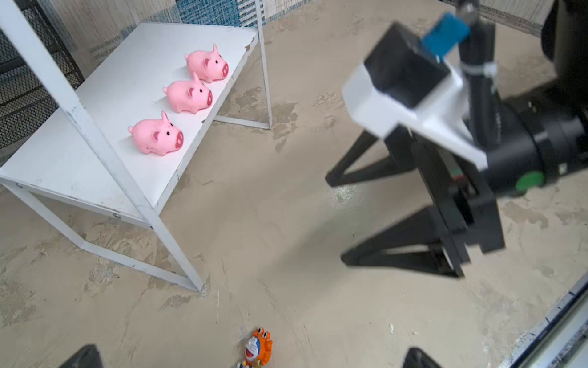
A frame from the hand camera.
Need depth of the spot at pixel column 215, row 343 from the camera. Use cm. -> Around 33.4cm
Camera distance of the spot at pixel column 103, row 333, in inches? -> Around 13.4in
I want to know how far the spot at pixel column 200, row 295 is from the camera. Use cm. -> Around 36.6cm
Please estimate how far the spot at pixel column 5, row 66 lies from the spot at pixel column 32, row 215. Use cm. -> Around 25.0cm
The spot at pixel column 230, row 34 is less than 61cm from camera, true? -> Yep
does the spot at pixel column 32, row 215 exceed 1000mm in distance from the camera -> Nope
